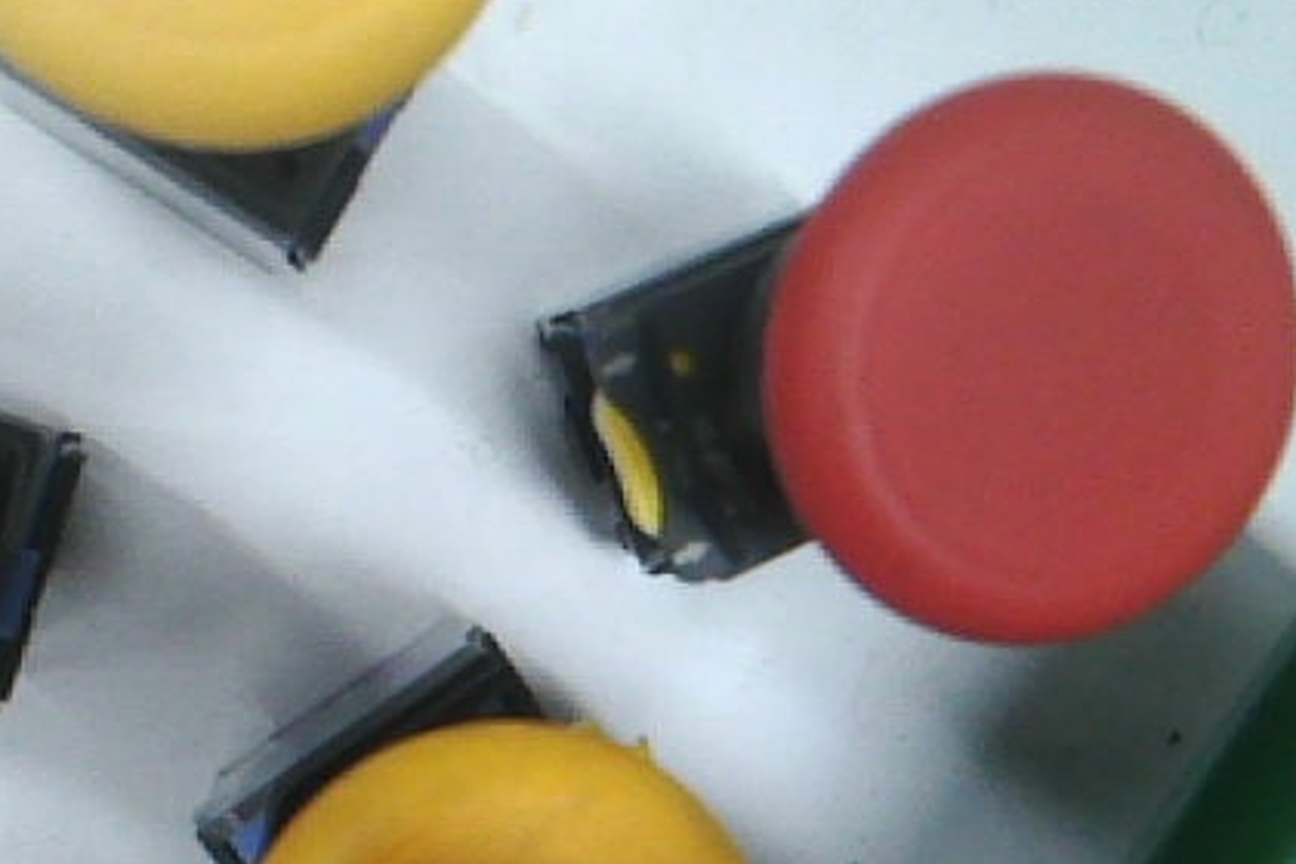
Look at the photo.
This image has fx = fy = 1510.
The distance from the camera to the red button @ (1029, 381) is 10 centimetres.
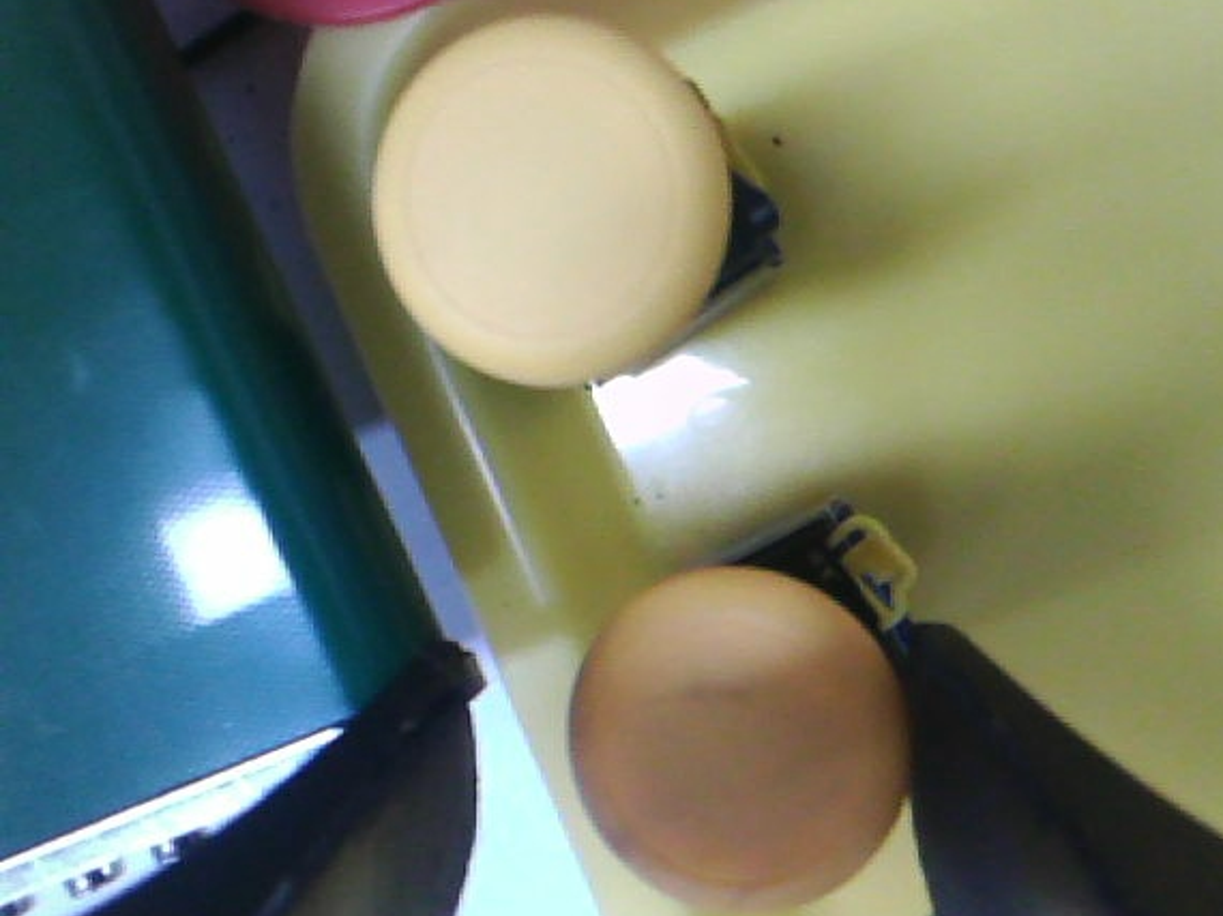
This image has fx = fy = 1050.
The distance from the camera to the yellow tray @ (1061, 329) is 18 centimetres.
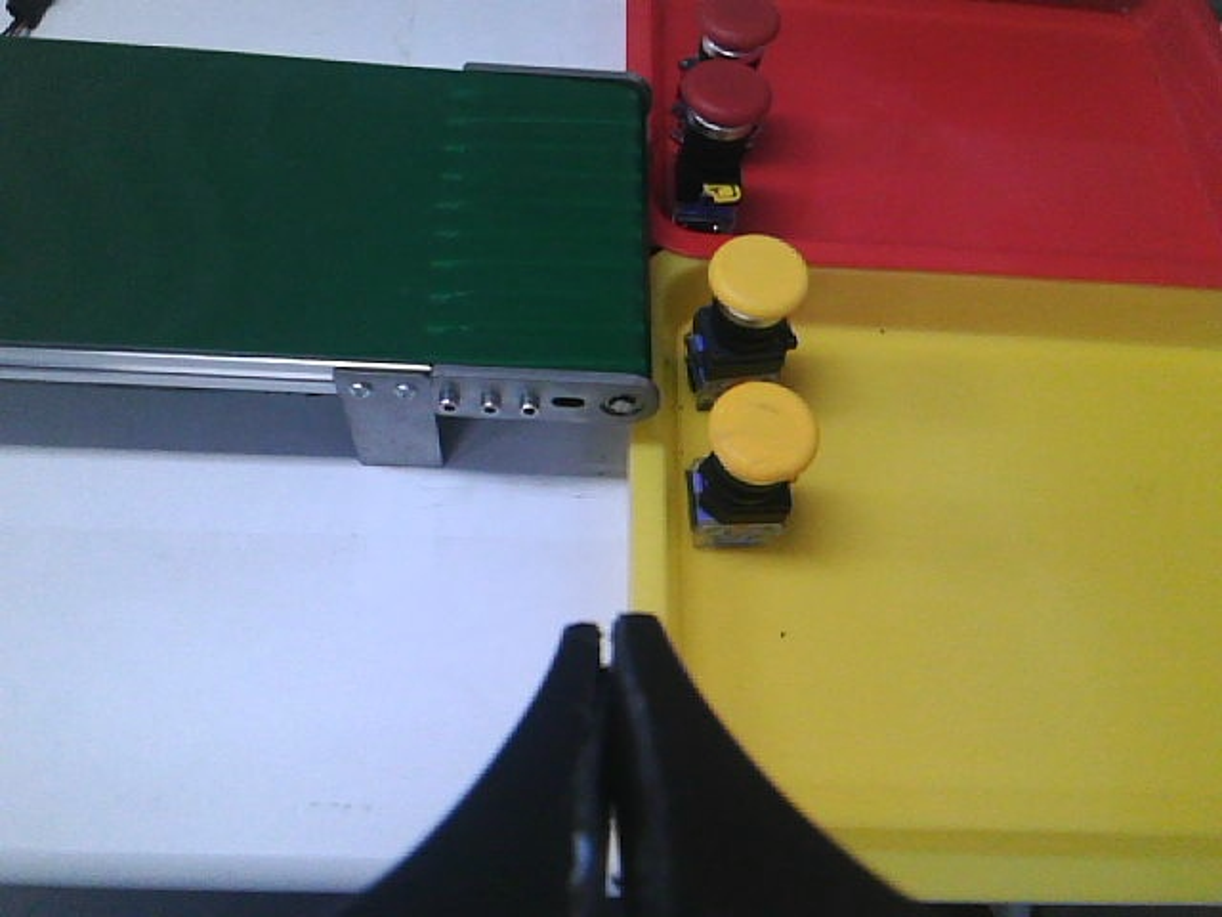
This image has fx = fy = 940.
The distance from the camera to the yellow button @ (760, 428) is 32 centimetres.
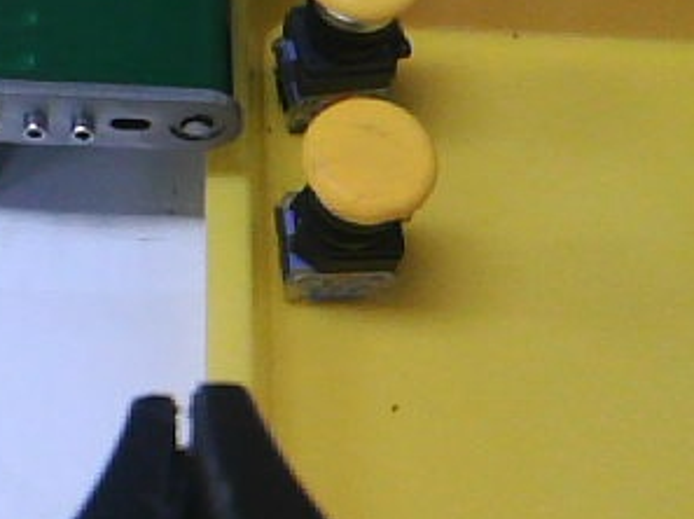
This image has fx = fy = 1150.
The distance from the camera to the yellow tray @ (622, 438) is 36 centimetres.
